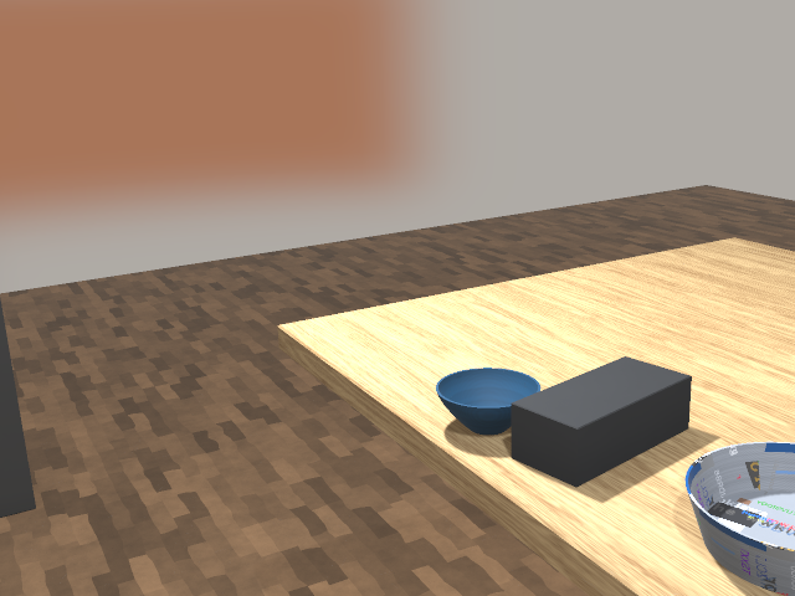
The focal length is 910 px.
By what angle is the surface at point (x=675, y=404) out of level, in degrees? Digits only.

90

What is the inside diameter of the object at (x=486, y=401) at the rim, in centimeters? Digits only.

8.0

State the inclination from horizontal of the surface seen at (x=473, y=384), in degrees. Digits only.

57

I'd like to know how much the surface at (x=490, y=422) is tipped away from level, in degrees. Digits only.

52

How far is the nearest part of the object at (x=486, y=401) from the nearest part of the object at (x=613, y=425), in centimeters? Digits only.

1.0

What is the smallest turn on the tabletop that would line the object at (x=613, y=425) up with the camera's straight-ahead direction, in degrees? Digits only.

51

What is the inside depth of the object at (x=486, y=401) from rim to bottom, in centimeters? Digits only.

3.0

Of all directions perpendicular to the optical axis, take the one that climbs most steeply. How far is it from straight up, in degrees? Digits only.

17

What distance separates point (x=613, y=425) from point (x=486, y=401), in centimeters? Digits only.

13.6

